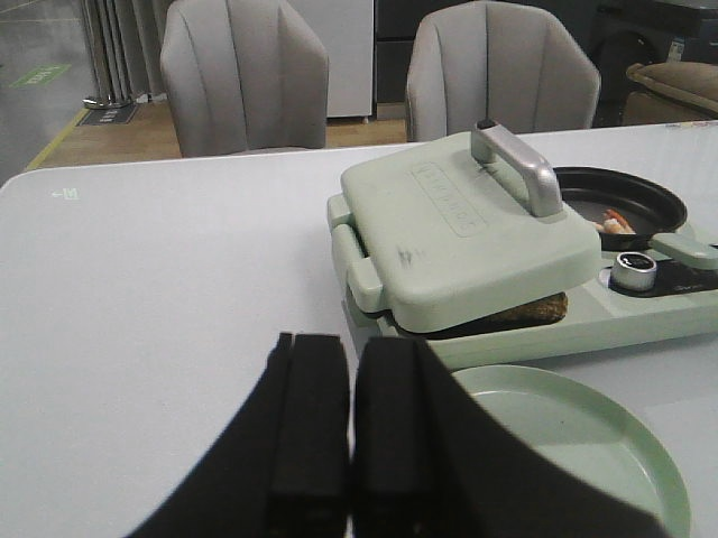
Depth to the spot at pixel (290, 154), please. Answer in centimetres. Just the number.
Answer:
91.1
Depth of the spot at pixel (344, 489) from the viewer, in centimetres? Just the number.
Answer:
7.2
the depth at the spot at pixel (412, 213), in centimetres? Just the number.
Answer:
48.5
Is the spot at pixel (605, 275) more than 100 cm from where the picture was taken?
Answer:
nope
So how far away from us is the spot at pixel (302, 385) in this picture, in centimetres? Just the number.
Answer:
9.3
Please report the distance between the lens and the spot at pixel (542, 126). Answer in centimetres. Just the number.
Answer:
140.4
Let me know whether the spot at pixel (463, 19) is farther from the camera than 70 cm.
Answer:
yep
How far would I have to move to get from the spot at pixel (412, 213) to the spot at pixel (463, 19) in a straight line, in centimetres? Just the number.
Answer:
105.5
